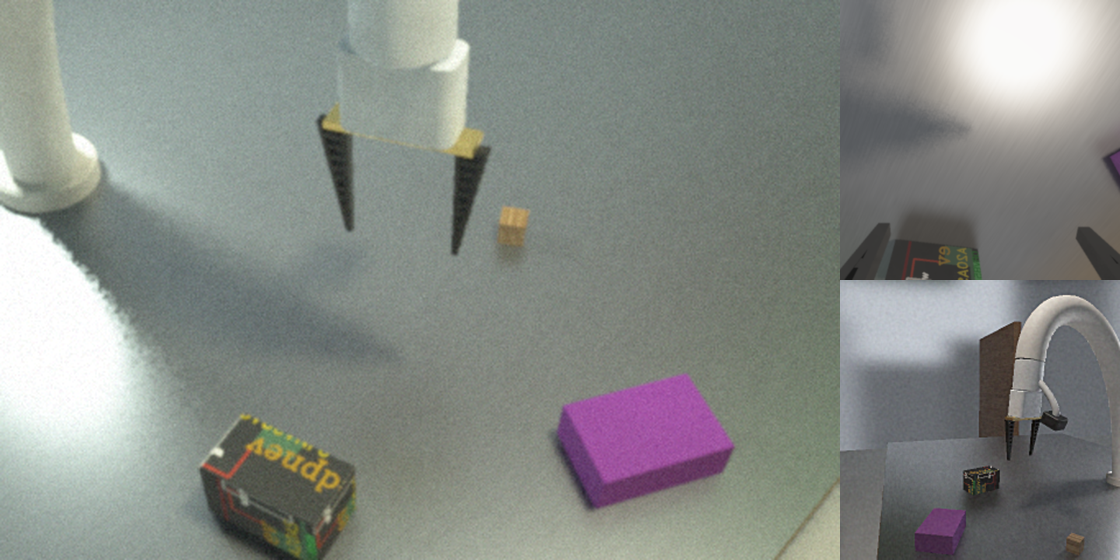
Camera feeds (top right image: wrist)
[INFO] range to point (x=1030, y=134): 0.21m
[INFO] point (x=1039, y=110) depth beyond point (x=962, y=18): 0.03m
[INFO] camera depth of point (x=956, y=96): 0.19m
